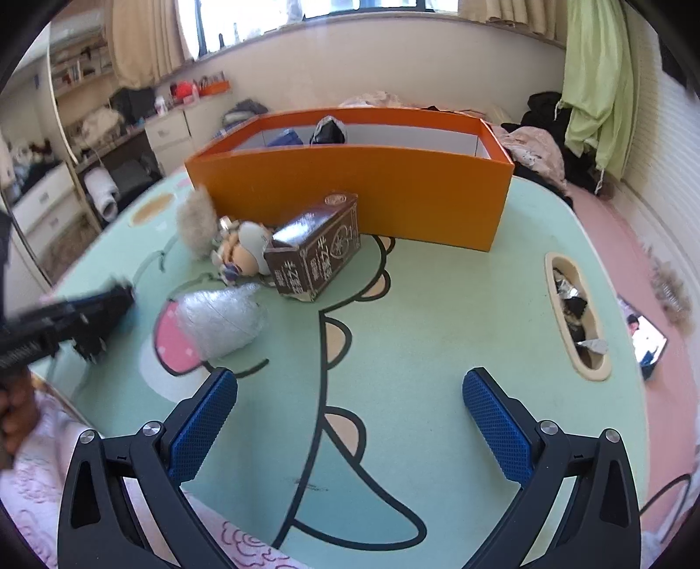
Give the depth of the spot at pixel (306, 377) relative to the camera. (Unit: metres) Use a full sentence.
The depth of the spot at pixel (306, 377) is 0.122 m.
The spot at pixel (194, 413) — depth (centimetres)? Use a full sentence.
From where the picture was taken, the spot at pixel (194, 413) is about 7.3 cm away.
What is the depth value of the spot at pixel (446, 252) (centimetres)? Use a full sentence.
The spot at pixel (446, 252) lies at roughly 17.0 cm from the camera.
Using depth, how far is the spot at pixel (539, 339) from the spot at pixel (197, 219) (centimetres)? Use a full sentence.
The direct distance between the spot at pixel (539, 339) and the spot at pixel (197, 219) works out to 23.6 cm.
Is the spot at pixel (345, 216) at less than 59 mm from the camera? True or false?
False
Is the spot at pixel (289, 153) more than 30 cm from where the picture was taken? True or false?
False
